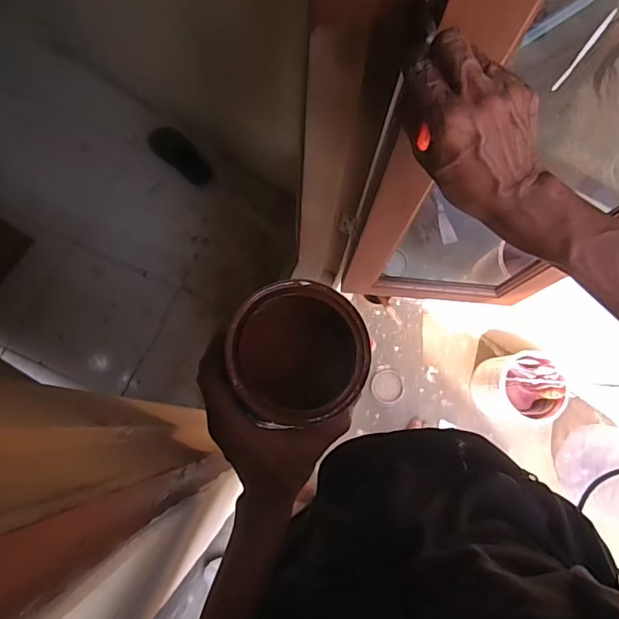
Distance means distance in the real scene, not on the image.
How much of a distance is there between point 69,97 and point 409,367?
4.667 ft

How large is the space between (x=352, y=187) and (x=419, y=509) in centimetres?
46.7

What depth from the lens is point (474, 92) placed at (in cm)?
29.9

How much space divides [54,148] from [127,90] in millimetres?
344

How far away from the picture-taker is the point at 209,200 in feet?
5.186

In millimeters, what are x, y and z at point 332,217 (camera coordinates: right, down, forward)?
(40, -161, 840)

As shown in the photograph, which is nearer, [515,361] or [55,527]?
[55,527]

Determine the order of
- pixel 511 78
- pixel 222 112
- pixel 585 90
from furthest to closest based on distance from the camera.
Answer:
1. pixel 222 112
2. pixel 585 90
3. pixel 511 78

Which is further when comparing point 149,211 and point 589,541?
point 149,211

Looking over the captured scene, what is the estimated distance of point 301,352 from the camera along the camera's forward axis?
0.418 metres

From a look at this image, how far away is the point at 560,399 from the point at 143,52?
1528 mm

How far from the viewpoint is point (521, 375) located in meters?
1.283

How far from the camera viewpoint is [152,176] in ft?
5.248

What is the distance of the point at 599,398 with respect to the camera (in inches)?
54.45

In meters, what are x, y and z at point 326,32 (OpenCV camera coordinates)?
(0.016, -0.262, 0.453)

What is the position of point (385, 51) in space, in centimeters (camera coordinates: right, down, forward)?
(7.1, -24.1, 44.7)

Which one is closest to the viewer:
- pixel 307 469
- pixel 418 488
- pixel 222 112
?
pixel 307 469

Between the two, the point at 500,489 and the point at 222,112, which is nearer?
the point at 500,489

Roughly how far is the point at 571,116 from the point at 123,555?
4.403 ft

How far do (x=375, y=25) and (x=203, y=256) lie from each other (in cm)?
120.3

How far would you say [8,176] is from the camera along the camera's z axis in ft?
5.512

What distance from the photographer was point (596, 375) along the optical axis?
1.376 meters

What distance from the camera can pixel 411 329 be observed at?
138.4 centimetres
